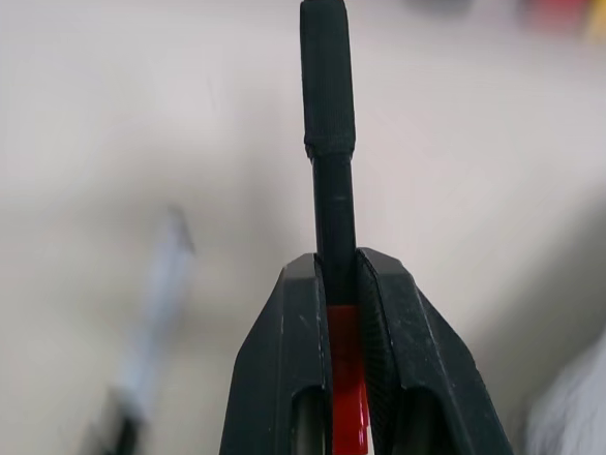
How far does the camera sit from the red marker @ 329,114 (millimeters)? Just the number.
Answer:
99
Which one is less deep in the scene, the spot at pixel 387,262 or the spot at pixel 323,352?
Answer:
spot at pixel 323,352
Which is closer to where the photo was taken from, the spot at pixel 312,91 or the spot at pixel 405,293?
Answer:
spot at pixel 405,293
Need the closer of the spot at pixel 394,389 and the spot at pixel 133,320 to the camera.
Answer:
spot at pixel 394,389
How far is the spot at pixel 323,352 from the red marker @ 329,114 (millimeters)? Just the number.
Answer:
58
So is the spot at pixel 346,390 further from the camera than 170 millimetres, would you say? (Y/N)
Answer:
N.
